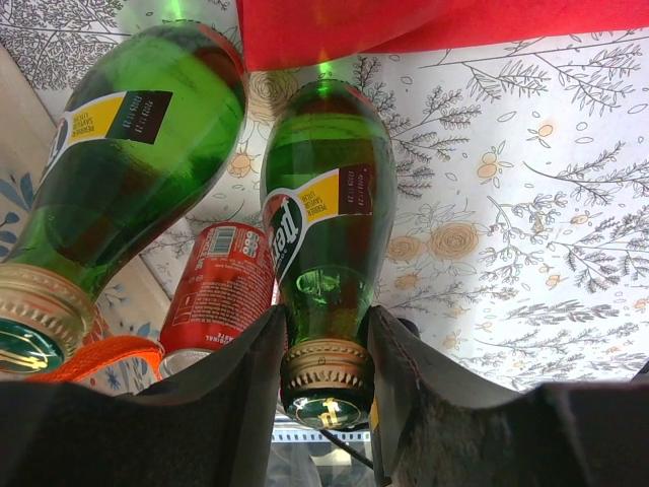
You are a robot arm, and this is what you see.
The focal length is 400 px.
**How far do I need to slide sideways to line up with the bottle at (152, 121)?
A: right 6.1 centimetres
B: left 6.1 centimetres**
B

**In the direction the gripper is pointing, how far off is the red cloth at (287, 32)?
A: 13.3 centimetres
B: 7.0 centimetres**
A

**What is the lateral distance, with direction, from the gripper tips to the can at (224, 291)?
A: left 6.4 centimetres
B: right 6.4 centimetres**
A

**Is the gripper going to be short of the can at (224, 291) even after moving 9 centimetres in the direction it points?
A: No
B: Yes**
A

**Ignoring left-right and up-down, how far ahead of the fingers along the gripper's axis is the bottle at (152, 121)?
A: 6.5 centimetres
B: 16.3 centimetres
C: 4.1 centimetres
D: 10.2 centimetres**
C

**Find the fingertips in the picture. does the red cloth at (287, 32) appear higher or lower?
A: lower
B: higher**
B

